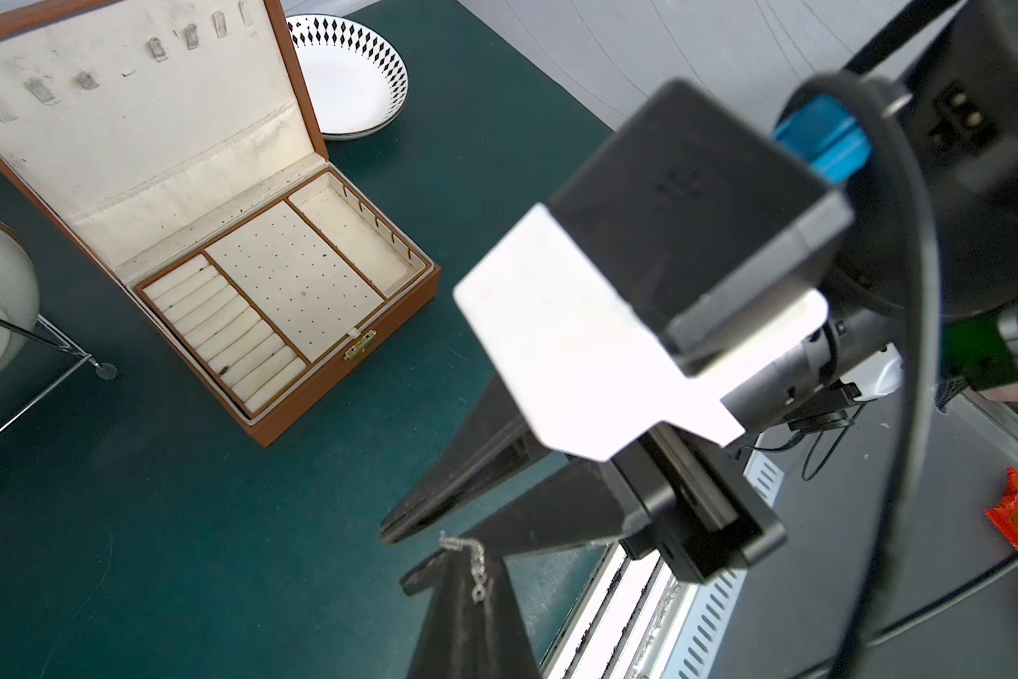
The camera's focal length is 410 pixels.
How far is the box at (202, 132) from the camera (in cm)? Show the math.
Real size ~ 24.3 cm
Endpoints: (81, 249), (293, 45)
Size in pixels = sqrt((293 - 81)**2 + (249 - 45)**2) = 294 px
Depth = focal length * real size / size in pixels = 410 * 24.3 / 294 = 33.9 cm
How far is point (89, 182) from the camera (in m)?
0.322
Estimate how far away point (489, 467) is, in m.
0.149
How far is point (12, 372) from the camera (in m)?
0.366
